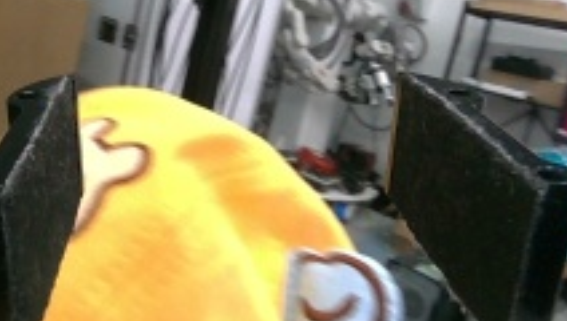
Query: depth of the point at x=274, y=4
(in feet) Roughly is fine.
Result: 9
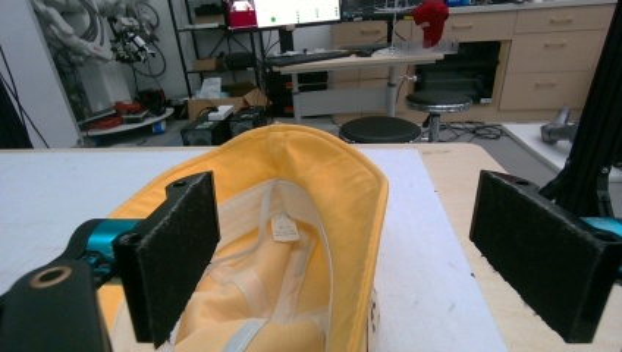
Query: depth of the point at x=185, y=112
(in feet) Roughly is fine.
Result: 11
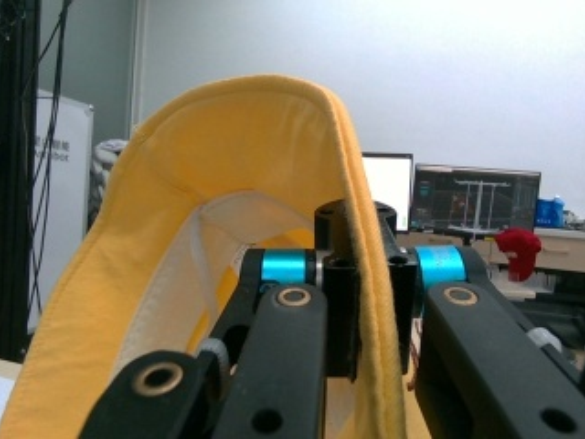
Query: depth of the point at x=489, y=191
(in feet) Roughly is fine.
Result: 6
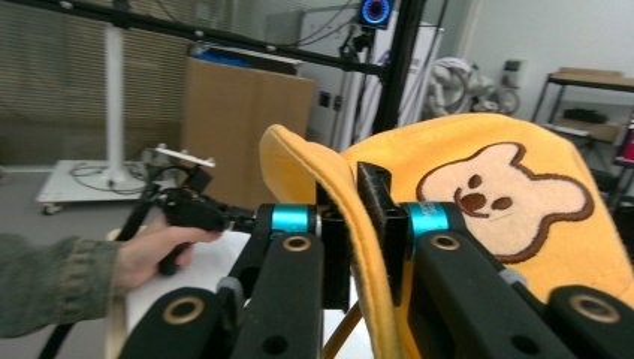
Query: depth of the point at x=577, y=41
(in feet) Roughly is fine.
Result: 9
